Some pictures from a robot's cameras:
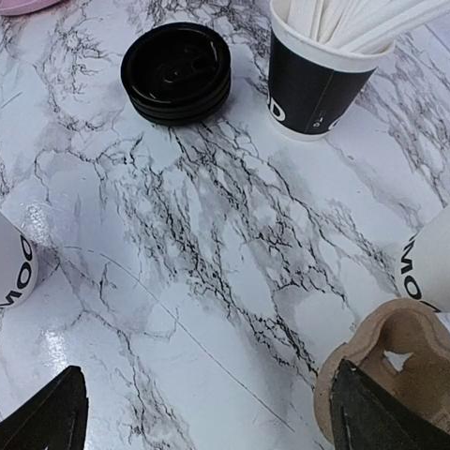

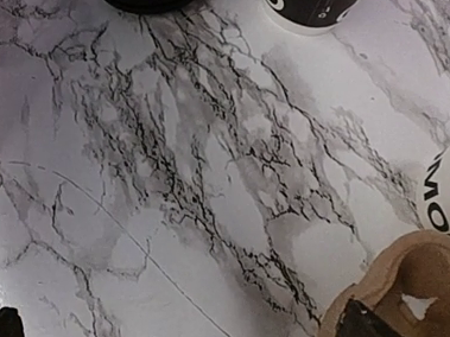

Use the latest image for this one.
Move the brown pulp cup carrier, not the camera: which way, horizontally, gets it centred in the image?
left
